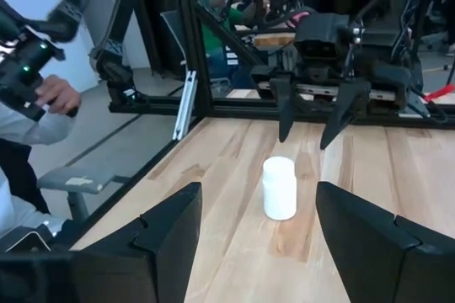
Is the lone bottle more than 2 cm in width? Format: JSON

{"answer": true}

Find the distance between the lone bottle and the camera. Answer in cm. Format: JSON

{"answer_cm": 31.1}

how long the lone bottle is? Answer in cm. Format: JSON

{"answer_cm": 7.9}

